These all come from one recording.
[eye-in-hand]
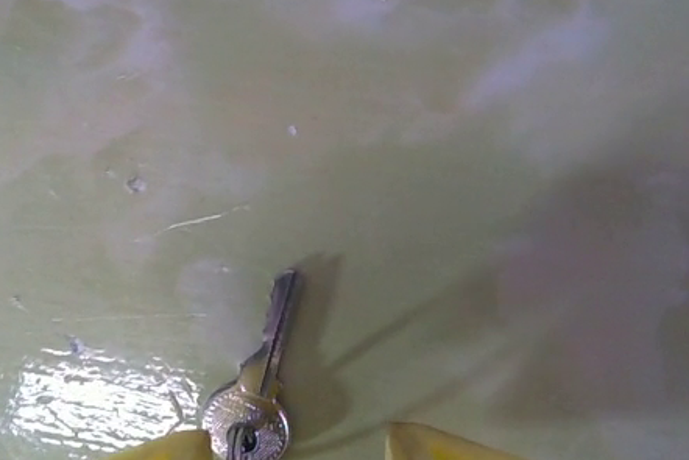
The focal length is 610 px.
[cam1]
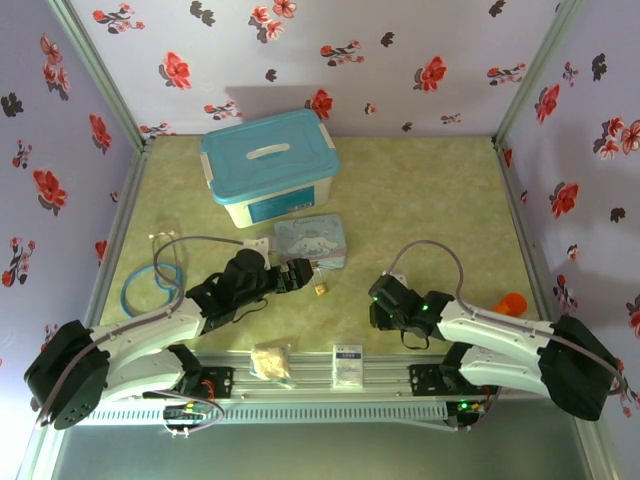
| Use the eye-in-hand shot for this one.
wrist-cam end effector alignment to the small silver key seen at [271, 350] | Left by 0.4 cm, up by 0.9 cm |
